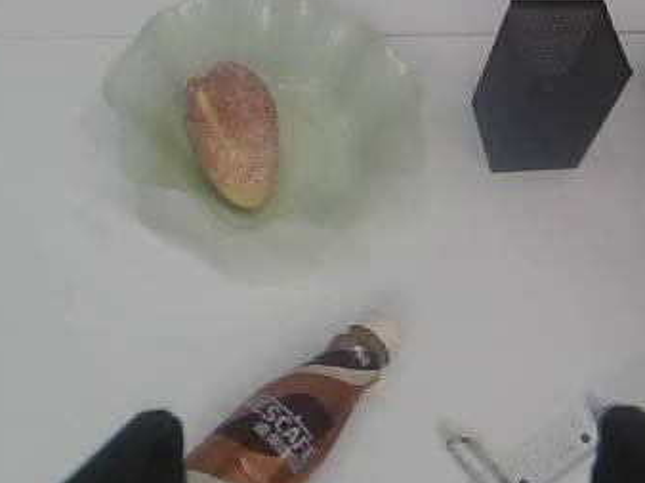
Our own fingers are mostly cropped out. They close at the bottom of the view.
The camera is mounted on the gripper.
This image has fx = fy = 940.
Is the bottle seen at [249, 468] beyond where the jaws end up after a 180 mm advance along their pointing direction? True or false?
True
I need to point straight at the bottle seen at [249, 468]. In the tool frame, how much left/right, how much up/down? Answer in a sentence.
Aligning the claw with the bottle seen at [249, 468] in gripper coordinates takes 7.0 cm left and 22.4 cm down.
